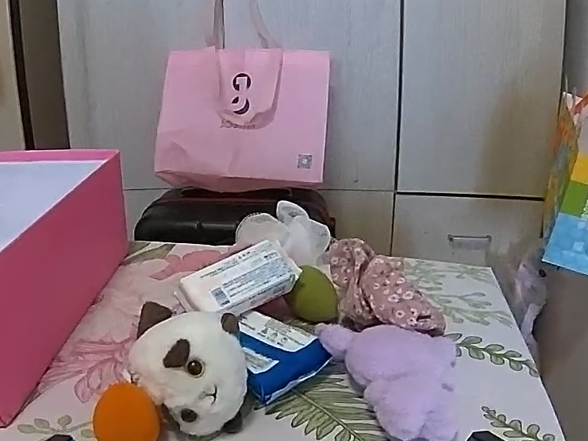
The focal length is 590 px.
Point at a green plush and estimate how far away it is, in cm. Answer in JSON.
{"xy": [310, 299], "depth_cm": 46.5}
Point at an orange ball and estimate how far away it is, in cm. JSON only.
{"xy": [125, 415], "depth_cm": 33.2}
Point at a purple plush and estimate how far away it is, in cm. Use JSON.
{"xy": [403, 368], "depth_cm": 36.7}
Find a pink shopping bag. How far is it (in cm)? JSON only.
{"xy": [244, 114], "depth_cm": 104.3}
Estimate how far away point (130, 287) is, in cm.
53.6
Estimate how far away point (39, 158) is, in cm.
56.0
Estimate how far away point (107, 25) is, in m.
1.082
